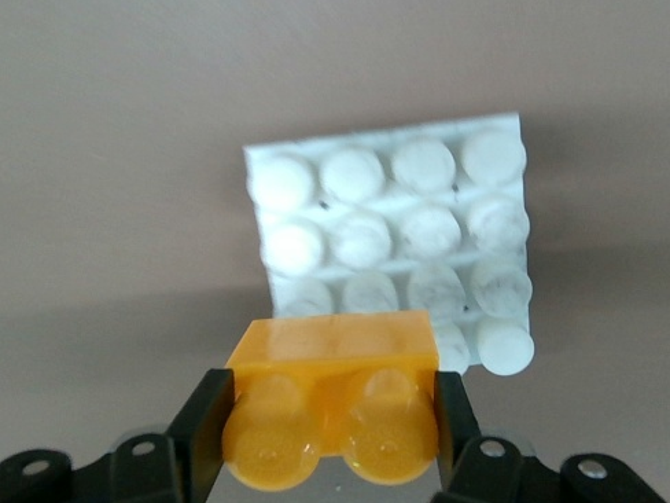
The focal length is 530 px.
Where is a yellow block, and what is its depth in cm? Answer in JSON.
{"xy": [327, 385], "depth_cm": 15.5}
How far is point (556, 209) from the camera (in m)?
0.27
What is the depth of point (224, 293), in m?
0.27
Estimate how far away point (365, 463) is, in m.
0.14
